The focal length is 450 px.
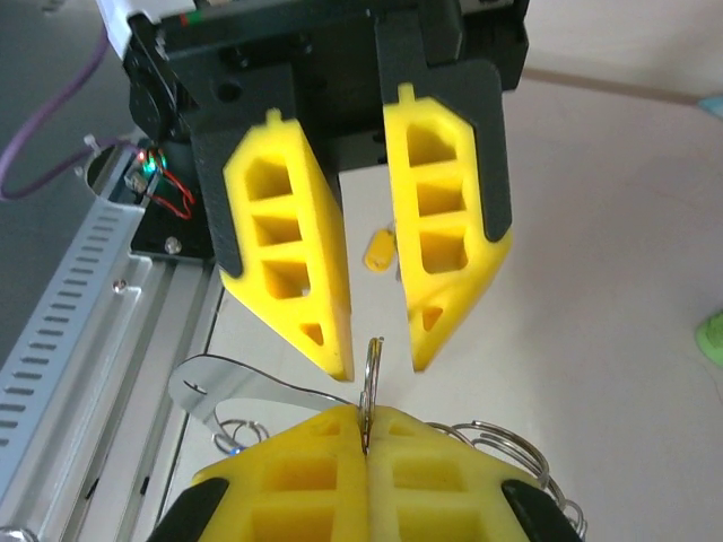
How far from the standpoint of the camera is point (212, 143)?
105mm

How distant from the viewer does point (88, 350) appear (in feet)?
1.033

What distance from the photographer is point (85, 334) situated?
321mm

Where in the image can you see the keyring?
[371, 373]

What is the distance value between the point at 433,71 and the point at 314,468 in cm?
8.4

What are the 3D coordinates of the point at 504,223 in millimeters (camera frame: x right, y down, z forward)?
(32, -11, 99)

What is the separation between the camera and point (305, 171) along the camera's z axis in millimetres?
103

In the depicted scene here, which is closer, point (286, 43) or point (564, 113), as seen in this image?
point (286, 43)

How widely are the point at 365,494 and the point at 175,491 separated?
10.39 inches

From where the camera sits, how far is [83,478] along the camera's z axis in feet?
0.889

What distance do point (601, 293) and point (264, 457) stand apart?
1.338 ft

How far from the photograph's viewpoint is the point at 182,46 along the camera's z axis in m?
0.105

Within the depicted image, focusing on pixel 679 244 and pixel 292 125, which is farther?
pixel 679 244

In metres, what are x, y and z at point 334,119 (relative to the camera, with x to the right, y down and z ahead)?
(-0.007, -0.045, 0.133)

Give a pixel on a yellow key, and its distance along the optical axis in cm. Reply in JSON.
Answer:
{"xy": [382, 251], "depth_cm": 39.4}

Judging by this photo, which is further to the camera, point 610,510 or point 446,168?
point 610,510

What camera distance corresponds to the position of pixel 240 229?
0.104 metres

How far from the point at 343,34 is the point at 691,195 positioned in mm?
546

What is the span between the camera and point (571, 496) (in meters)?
0.300
